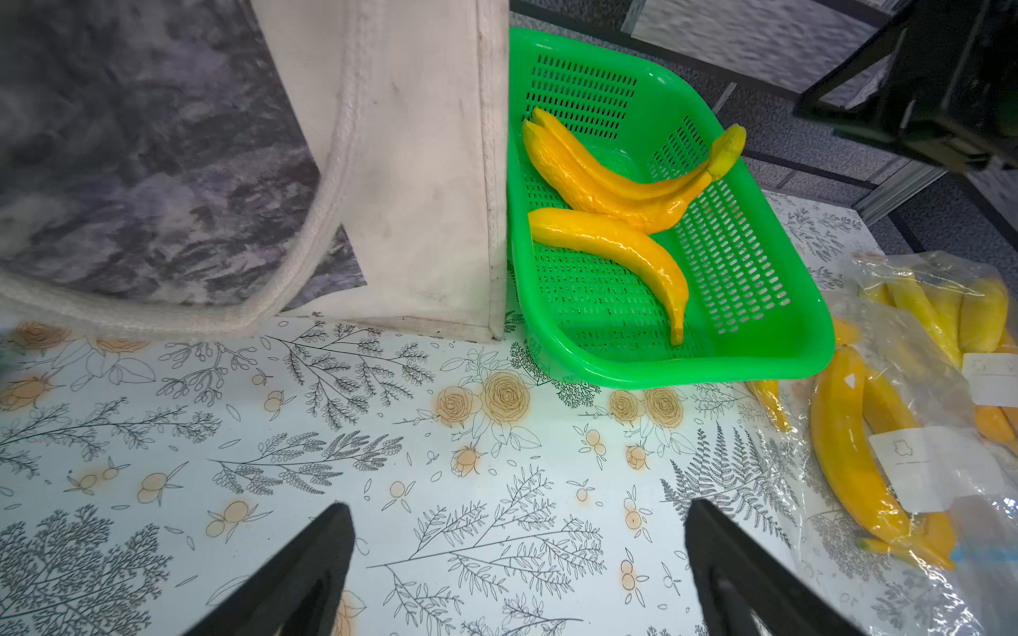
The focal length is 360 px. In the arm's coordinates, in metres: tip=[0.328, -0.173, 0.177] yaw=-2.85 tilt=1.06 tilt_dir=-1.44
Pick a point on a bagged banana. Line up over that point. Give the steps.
Bagged banana: pixel (888, 571)
Spot straight below the gripper: (442, 541)
Gap right in the picture ≈ 0.380 m
Gap up in the picture ≈ -0.017 m
Picture right, in the arm's axes = (cos(yaw), sin(yaw)) = (cos(-2.85), sin(-2.85)) = (-0.958, -0.287)
Picture up, in the arm's axes = (-sin(yaw), cos(yaw)) = (0.287, -0.958)
Move = gap right * picture right + gap up * picture up = 0.380 * (-0.958, -0.287) + (-0.017) * (0.287, -0.958) = (-0.369, -0.093) m
Goal = tip + move = (0.328, -0.173) + (-0.369, -0.093) = (-0.041, -0.266) m
Distance to move = sqrt((-0.369)^2 + (-0.093)^2) = 0.381 m
Lined up already (within 0.02 m)? 0.381 >= 0.02, so no
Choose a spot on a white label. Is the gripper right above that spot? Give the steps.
White label: pixel (938, 465)
Spot straight below the gripper: (442, 541)
Gap right in the picture ≈ 0.361 m
Gap up in the picture ≈ 0.047 m
Picture right, in the arm's axes = (cos(yaw), sin(yaw)) = (cos(-2.85), sin(-2.85)) = (-0.958, -0.287)
Picture up, in the arm's axes = (-sin(yaw), cos(yaw)) = (0.287, -0.958)
Move = gap right * picture right + gap up * picture up = 0.361 * (-0.958, -0.287) + 0.047 * (0.287, -0.958) = (-0.332, -0.149) m
Goal = tip + move = (0.328, -0.173) + (-0.332, -0.149) = (-0.004, -0.322) m
Distance to move = sqrt((-0.332)^2 + (-0.149)^2) = 0.364 m
Lined up (within 0.02 m)? 0.364 >= 0.02, so no
